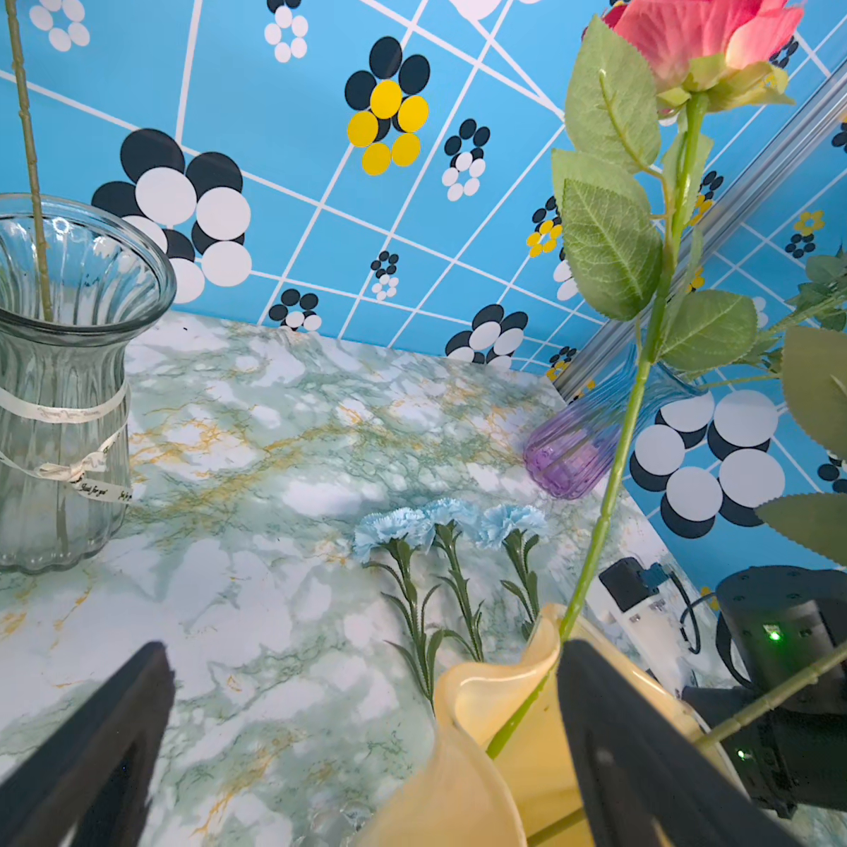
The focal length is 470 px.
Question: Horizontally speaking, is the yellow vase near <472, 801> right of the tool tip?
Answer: Yes.

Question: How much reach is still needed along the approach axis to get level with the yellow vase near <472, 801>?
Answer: 0.016 m in the pointing direction.

